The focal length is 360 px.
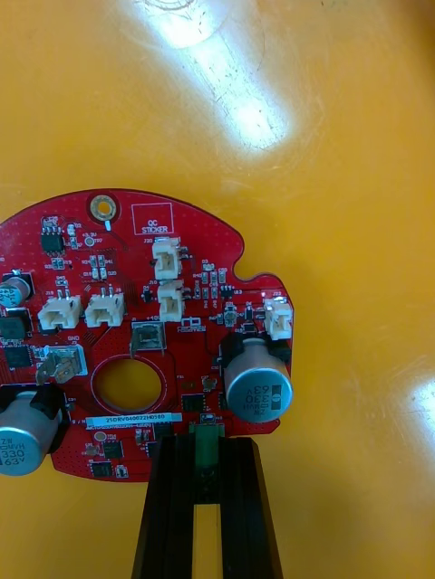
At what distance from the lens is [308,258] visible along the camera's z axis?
10.1 cm

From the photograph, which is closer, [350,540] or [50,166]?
[50,166]

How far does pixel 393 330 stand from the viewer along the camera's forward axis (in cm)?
10.6

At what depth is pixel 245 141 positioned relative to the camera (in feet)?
0.312

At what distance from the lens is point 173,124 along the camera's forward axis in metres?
0.094

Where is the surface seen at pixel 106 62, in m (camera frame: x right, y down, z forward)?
(-0.026, -0.056, 0.091)

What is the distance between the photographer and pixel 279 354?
90 mm

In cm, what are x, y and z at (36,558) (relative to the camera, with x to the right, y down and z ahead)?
(-5.8, 9.3, 11.8)

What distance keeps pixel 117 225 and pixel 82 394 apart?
48mm

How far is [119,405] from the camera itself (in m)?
0.102

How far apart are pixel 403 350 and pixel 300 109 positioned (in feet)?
0.251

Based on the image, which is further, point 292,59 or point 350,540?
point 350,540

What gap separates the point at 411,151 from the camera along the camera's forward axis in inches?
3.81

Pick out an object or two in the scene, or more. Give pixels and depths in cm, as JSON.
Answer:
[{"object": "round red circuit board", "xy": [145, 336], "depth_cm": 9.4}]

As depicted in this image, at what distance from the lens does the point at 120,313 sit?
8.9 centimetres

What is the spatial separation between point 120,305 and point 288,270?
0.156 feet
